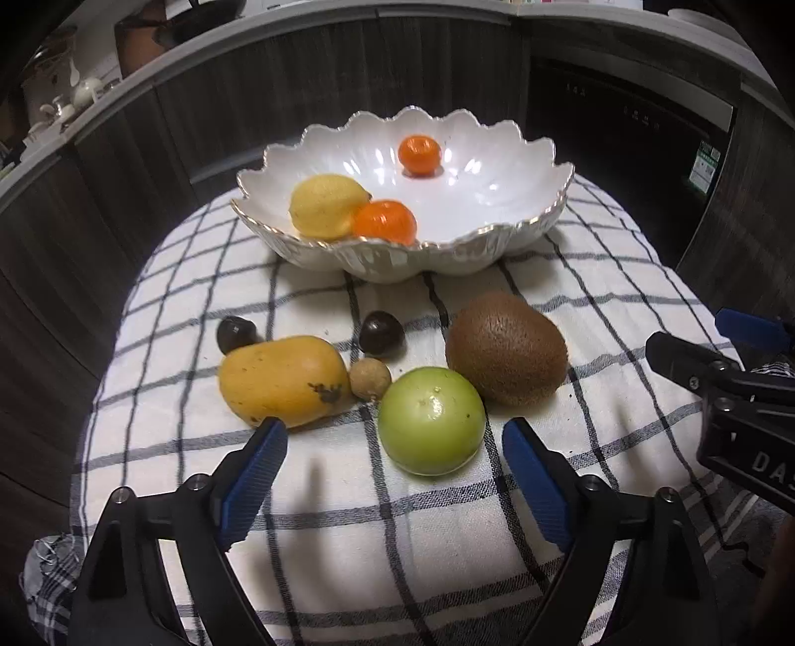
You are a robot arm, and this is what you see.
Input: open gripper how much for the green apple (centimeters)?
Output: 4.5 centimeters
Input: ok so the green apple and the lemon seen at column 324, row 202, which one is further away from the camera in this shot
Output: the lemon
